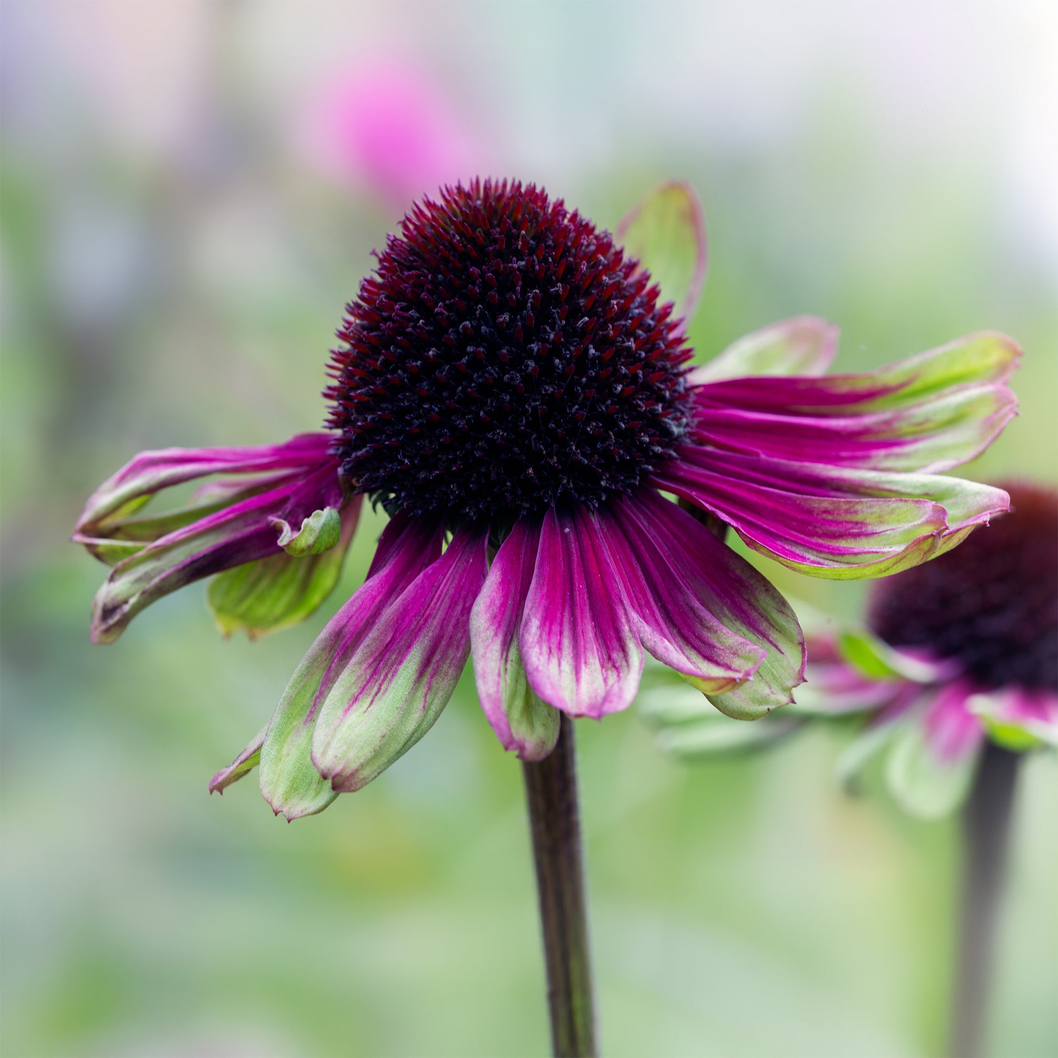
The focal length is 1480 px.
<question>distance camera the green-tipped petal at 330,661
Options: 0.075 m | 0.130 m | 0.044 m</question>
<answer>0.130 m</answer>
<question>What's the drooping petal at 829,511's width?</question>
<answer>0.010 m</answer>
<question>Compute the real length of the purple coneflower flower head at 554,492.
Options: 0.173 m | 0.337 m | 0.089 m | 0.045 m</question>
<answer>0.089 m</answer>
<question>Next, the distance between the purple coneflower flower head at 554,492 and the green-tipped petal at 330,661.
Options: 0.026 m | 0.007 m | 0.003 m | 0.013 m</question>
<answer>0.026 m</answer>
